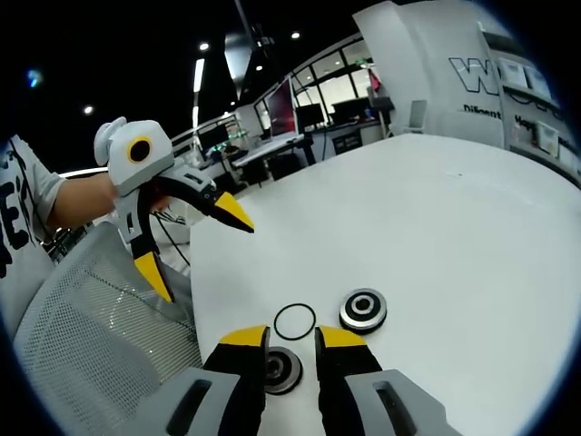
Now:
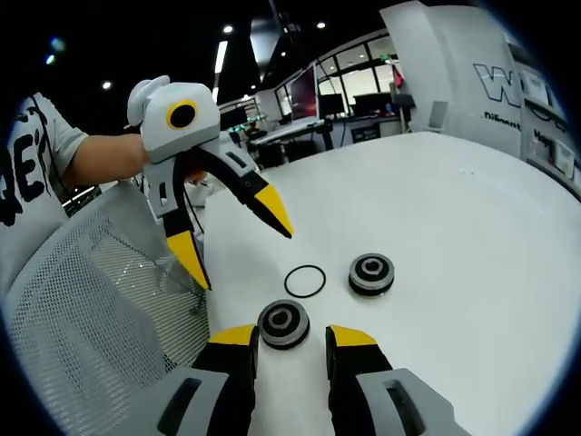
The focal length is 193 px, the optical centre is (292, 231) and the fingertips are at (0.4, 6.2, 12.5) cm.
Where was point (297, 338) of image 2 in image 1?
[291, 384]
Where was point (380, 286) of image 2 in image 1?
[373, 324]
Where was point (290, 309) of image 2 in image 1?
[282, 357]
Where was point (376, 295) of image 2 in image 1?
[369, 333]
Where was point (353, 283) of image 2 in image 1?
[345, 325]
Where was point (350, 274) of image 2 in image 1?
[341, 314]
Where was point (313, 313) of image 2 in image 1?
[306, 356]
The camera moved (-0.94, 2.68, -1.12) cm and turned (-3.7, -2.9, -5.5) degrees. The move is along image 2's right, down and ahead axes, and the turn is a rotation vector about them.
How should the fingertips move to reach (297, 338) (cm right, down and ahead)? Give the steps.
Match in image 1: (291, 384)
Lens distortion: too large to triangulate
Estimated depth ≈ 12.6 cm
Right of the camera ≈ 0.3 cm
Down from the camera ≈ 7.9 cm
From the fingertips = (right, down, depth) - fingertips = (0.3, 7.9, 12.6) - (0.4, 6.2, 12.5) = (-0.1, 1.7, 0.1) cm
Would the fingertips close on that exact spot? maybe
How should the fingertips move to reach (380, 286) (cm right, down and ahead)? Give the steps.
Match in image 1: (373, 324)
Lens distortion: too large to triangulate
Estimated depth ≈ 14.4 cm
Right of the camera ≈ 7.4 cm
Down from the camera ≈ 4.6 cm
From the fingertips = (right, down, depth) - fingertips = (7.4, 4.6, 14.4) - (0.4, 6.2, 12.5) = (7.0, -1.6, 1.9) cm
Would the fingertips close on that exact spot? no
